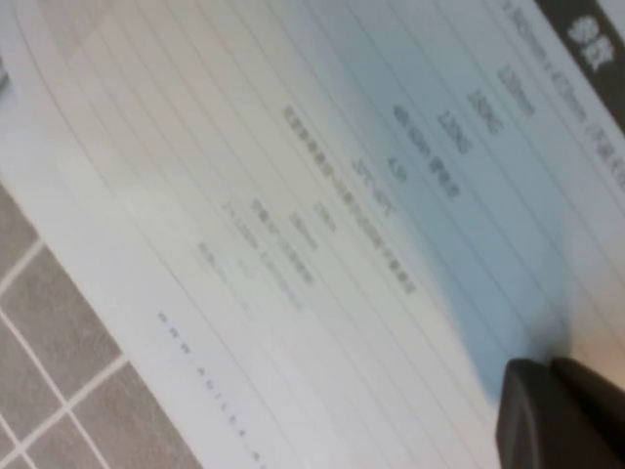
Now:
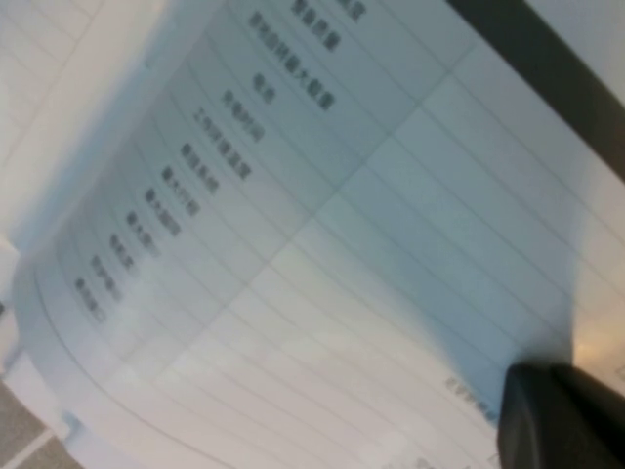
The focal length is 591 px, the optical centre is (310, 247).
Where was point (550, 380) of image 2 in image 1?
on the gripper
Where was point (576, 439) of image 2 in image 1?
on the gripper
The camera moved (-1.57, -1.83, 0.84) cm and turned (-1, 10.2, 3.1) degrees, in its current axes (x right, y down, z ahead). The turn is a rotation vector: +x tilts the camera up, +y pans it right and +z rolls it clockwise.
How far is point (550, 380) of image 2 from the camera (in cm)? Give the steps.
Match in image 1: it moves with the camera, so can't triangulate
Depth ≈ 10.6 cm
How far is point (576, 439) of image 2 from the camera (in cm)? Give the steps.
Match in image 1: it moves with the camera, so can't triangulate
Depth ≈ 8.8 cm
